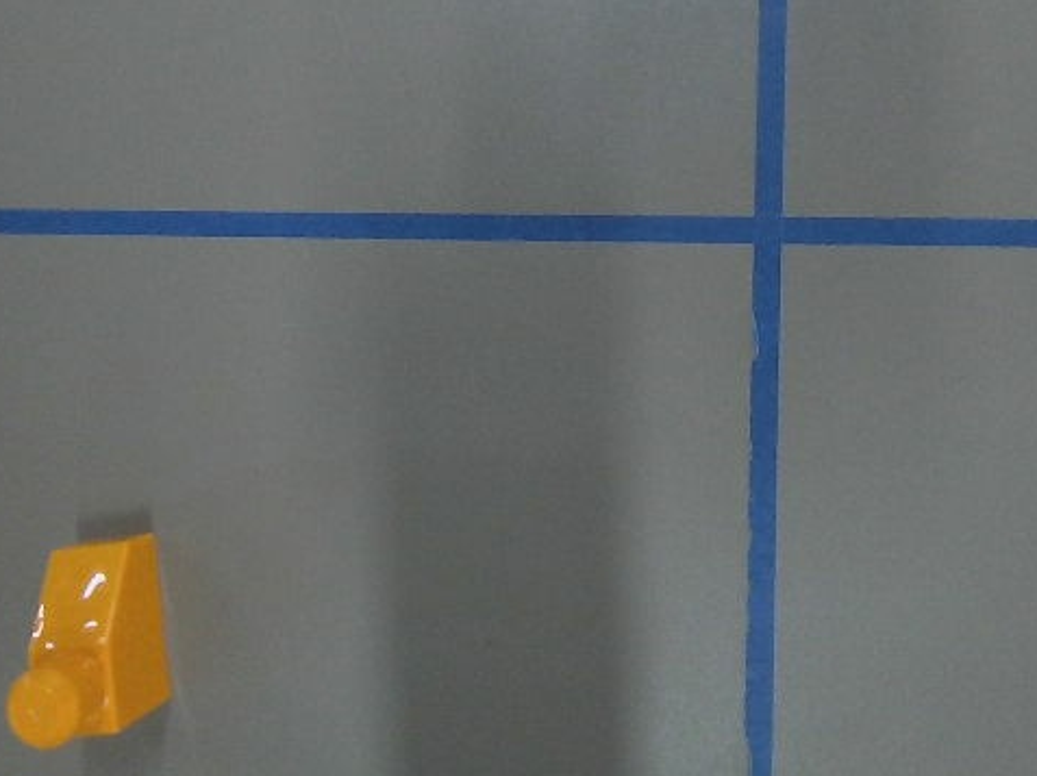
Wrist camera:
Prompt: Please, the length of the orange block?
Options: 4 cm | 7 cm
Response: 7 cm

